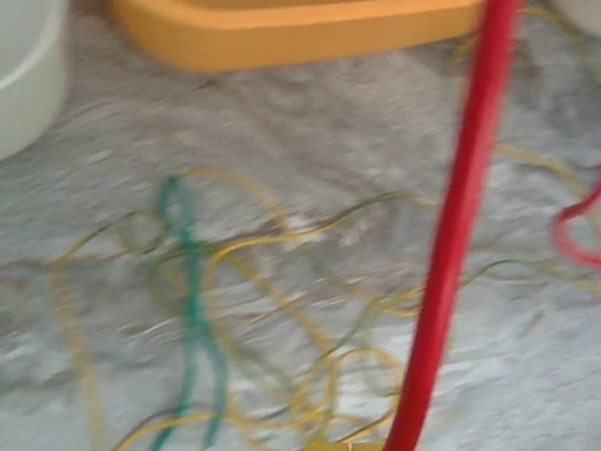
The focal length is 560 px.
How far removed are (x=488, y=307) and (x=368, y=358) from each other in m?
0.080

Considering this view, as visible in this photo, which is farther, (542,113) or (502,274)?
(542,113)

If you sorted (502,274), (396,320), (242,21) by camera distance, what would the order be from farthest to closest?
(502,274), (396,320), (242,21)

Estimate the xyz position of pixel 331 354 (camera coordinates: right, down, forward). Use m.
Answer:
(0.016, 0.066, 0.280)

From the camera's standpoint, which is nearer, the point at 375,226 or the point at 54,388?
the point at 54,388

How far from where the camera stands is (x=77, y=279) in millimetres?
260

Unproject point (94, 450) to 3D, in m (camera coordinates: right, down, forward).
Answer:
(-0.091, 0.099, 0.243)

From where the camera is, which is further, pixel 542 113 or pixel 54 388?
pixel 542 113

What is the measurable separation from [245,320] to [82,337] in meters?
0.074

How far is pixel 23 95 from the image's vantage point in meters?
0.213

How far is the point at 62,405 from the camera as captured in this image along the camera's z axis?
0.802 ft

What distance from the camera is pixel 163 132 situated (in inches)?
11.33

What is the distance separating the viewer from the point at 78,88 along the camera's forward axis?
283 millimetres

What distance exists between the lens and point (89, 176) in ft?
0.896

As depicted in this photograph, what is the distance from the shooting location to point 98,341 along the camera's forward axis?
10.04 inches

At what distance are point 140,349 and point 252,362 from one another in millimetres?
52

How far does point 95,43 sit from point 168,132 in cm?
5.7

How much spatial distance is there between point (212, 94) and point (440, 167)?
0.135 metres

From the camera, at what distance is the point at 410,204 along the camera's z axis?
31.4 cm

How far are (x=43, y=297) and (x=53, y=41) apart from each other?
11.1 centimetres

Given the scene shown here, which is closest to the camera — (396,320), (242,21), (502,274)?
(242,21)

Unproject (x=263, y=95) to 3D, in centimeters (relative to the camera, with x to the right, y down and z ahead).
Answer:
(-1.9, -7.0, 30.8)

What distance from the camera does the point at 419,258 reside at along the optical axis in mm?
307
